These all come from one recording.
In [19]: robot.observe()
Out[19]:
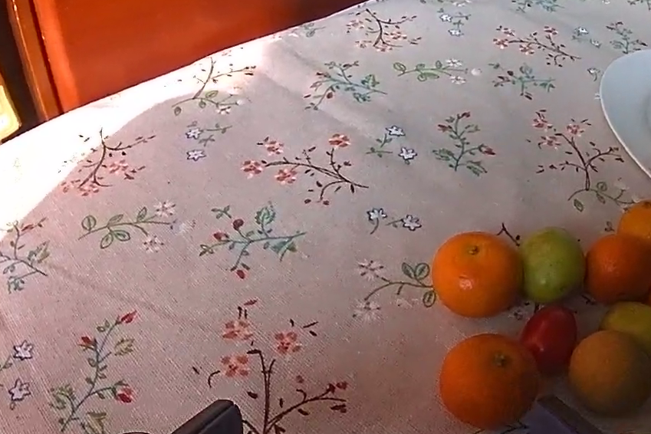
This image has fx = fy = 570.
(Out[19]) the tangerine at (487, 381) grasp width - 32mm
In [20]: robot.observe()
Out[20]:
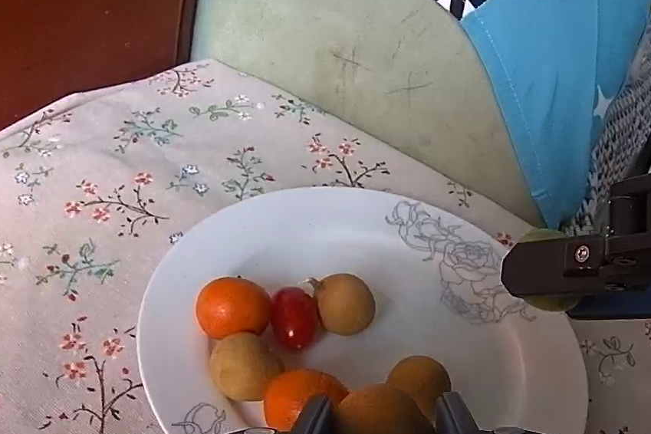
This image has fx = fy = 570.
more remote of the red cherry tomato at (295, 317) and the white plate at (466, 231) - The white plate
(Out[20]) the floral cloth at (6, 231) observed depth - 253mm
